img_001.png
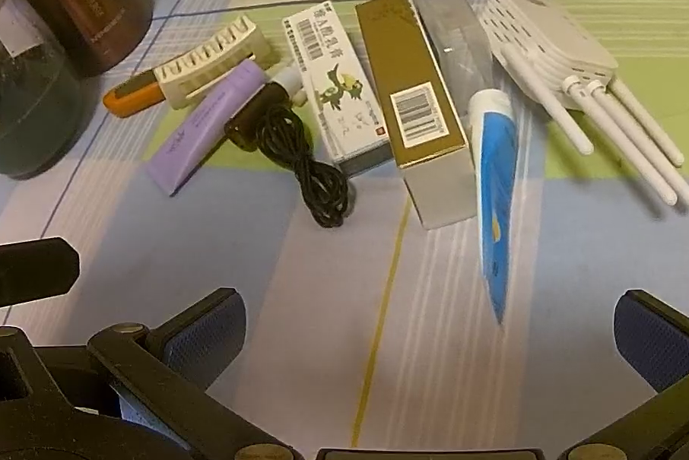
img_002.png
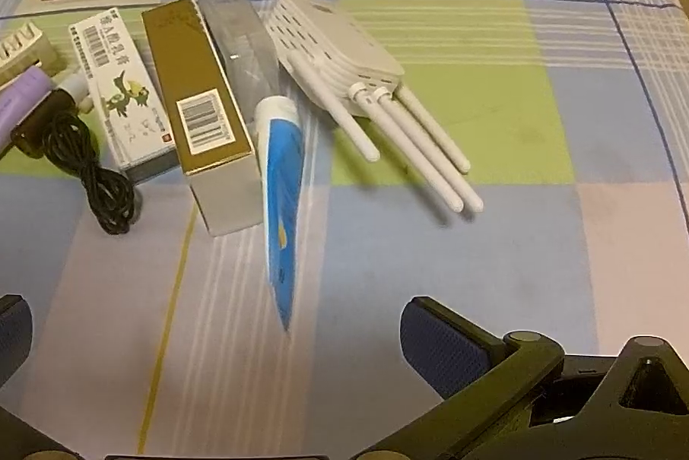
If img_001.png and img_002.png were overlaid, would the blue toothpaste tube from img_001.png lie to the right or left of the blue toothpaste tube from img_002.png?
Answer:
right
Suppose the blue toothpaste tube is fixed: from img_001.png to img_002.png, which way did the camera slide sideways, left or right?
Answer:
right
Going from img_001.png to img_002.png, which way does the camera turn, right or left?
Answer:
right
